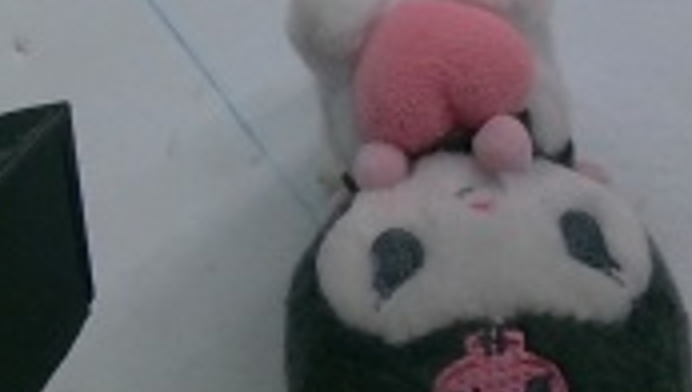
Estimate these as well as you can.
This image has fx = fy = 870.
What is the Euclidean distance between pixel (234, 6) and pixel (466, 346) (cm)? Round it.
13
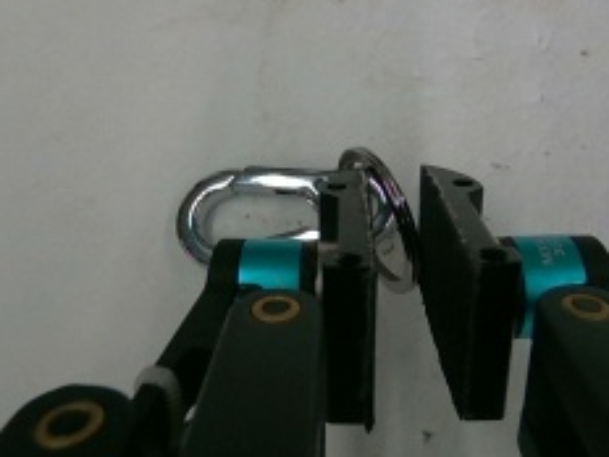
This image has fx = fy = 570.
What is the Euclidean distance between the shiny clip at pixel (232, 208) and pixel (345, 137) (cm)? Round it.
3
